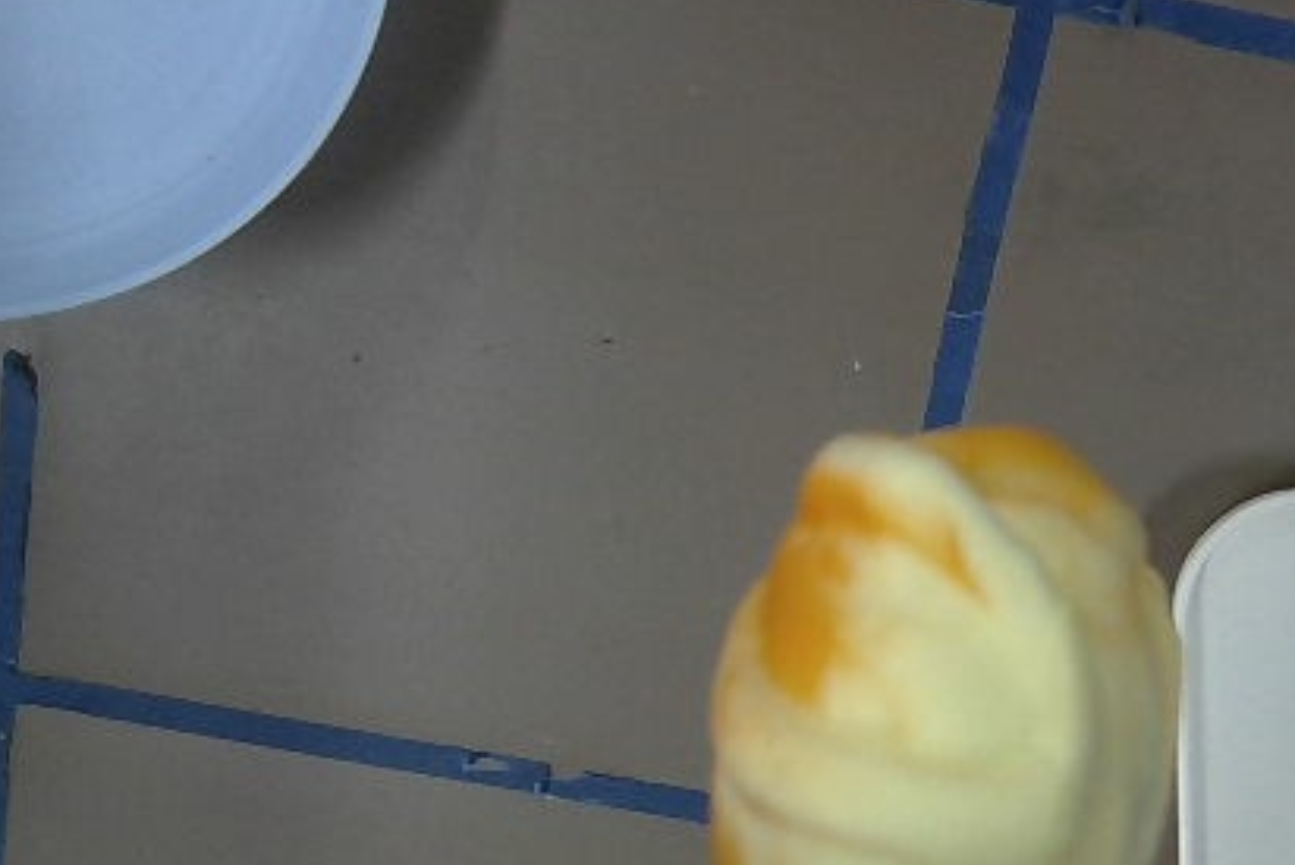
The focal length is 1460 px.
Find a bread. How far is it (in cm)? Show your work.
Position in the image: (944, 715)
Opposite edges: (715, 835), (1155, 835)
Apparent size = 1155 - 715 = 440 px
True size ≈ 4.9 cm
Depth = focal length * true size / apparent size = 1460 * 4.9 / 440 = 16.3 cm
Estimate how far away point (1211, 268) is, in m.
0.388
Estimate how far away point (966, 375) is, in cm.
39.4
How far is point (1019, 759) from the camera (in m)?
0.149
